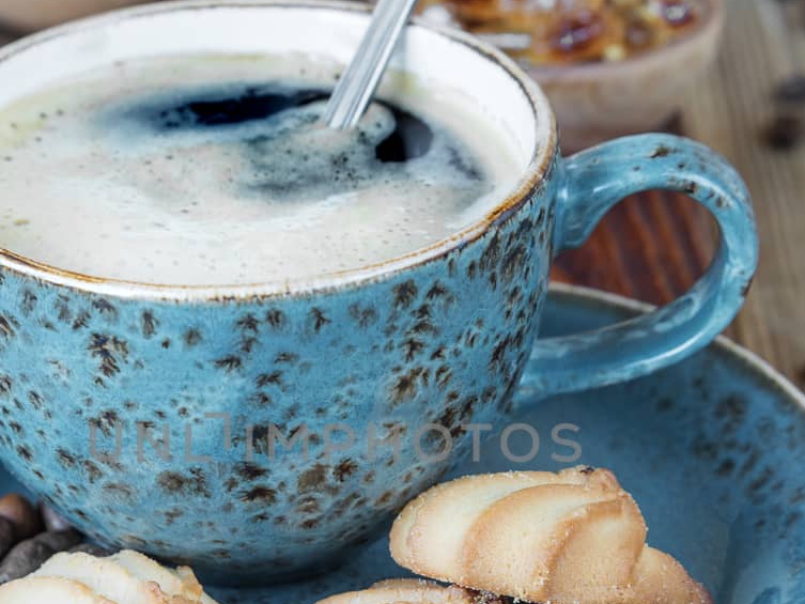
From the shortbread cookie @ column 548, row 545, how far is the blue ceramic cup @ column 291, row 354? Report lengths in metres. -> 0.047 m
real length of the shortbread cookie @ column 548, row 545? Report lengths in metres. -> 0.044 m
